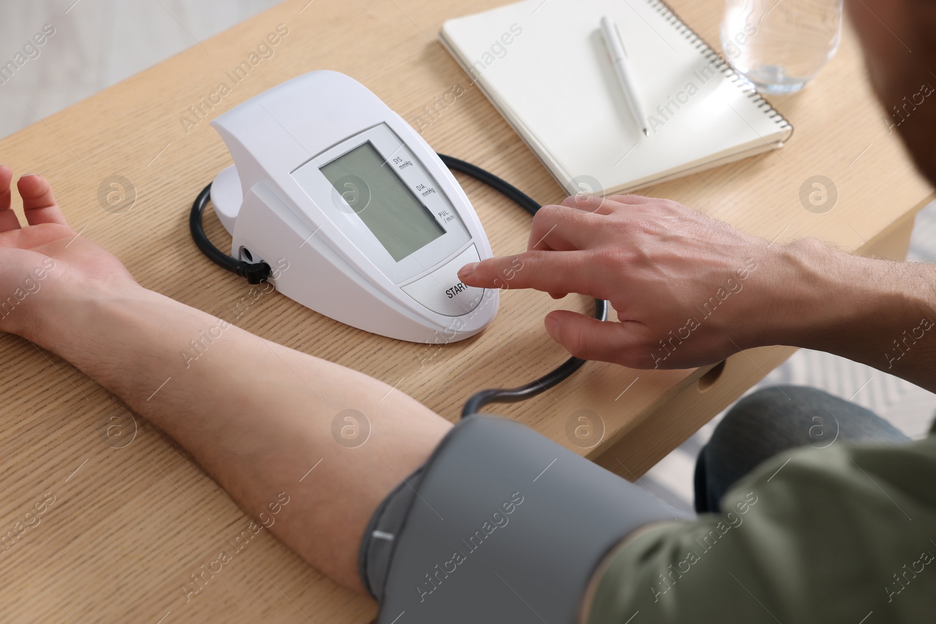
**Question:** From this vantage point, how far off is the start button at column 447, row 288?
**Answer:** 0.467 m

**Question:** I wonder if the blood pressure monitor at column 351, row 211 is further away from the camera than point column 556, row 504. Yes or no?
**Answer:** yes

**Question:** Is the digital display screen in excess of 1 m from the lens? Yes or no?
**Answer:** no

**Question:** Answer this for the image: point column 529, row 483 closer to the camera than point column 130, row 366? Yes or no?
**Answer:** yes

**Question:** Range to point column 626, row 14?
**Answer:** 0.580 m

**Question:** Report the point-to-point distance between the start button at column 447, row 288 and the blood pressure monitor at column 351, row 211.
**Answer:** 0.060 m

